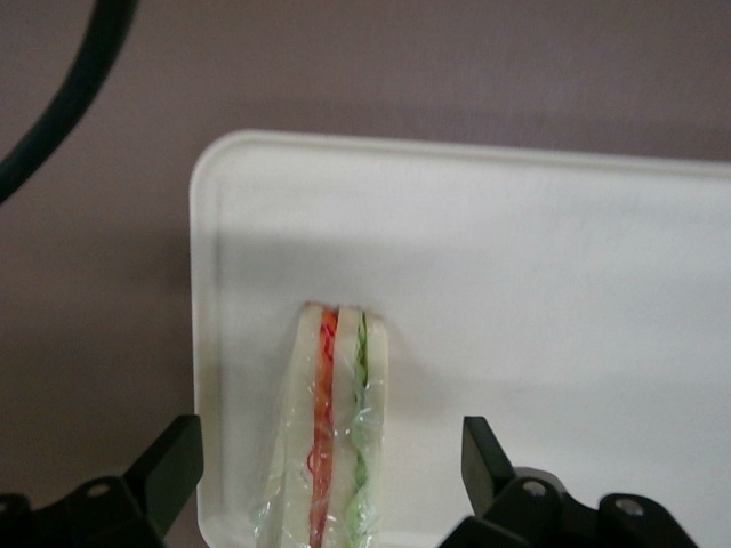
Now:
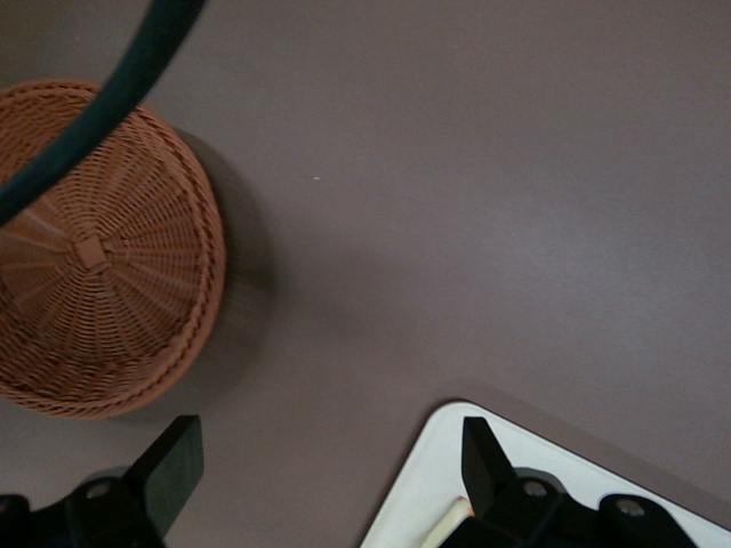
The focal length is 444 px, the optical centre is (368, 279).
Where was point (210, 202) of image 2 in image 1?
out of view
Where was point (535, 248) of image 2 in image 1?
out of view
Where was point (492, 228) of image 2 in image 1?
out of view
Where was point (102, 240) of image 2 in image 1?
out of view
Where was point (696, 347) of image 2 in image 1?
out of view
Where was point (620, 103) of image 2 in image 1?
out of view
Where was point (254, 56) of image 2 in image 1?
out of view
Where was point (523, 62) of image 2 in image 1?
out of view
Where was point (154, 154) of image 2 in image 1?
out of view
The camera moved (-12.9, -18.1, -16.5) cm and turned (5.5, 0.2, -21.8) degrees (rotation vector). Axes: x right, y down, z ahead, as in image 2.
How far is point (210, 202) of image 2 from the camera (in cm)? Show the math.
Match in image 1: out of view, so can't triangulate
Depth by eye ≈ 35.8 cm
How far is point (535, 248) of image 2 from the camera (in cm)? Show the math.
Match in image 1: out of view, so can't triangulate
Depth by eye ≈ 38.8 cm
